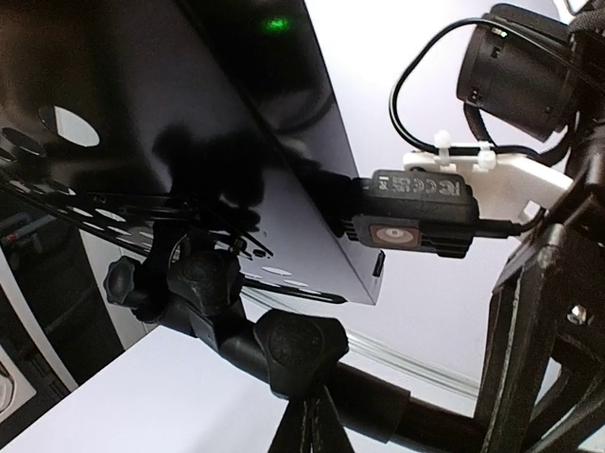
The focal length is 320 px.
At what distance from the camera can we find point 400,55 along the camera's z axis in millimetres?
447

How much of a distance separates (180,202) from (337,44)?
49.0 cm

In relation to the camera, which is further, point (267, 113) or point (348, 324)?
point (348, 324)

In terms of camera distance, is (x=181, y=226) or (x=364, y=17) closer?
(x=181, y=226)

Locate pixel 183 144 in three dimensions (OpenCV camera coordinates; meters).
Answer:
(-0.037, -0.027, 0.088)

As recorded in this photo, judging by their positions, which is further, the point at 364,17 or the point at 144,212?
the point at 364,17

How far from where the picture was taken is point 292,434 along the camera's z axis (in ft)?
0.214

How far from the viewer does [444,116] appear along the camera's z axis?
0.455 metres

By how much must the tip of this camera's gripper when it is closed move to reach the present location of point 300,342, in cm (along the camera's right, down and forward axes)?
(-0.3, -2.0, 0.0)

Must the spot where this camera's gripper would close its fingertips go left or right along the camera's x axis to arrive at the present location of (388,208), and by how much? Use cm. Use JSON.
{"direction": "right", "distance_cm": 3.0}

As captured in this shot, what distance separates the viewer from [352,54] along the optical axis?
485 millimetres

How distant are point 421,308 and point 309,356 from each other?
0.612 m

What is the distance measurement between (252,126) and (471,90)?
13.3 centimetres

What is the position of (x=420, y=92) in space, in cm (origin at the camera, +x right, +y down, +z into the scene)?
(18.0, -22.5, 45.8)

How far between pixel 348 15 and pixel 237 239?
48.6cm

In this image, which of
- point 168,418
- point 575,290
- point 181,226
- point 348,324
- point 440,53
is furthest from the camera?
point 348,324

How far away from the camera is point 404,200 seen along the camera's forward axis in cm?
11.8

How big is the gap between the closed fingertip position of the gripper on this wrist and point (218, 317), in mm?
49

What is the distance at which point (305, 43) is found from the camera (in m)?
0.077

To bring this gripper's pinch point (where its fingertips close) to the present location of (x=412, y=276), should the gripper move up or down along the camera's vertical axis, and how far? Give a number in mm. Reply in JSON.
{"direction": "down", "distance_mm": 34}

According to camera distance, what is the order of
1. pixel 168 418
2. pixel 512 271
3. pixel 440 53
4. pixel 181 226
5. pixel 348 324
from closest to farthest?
pixel 512 271, pixel 181 226, pixel 440 53, pixel 168 418, pixel 348 324

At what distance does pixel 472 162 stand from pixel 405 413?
9.9cm

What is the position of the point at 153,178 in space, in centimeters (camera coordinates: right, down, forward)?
(-6.1, -2.1, 11.5)

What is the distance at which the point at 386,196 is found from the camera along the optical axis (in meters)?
0.121

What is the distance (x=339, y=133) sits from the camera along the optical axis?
4.45 inches

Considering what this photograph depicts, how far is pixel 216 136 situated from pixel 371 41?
1.620 ft

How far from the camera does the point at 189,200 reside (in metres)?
0.127
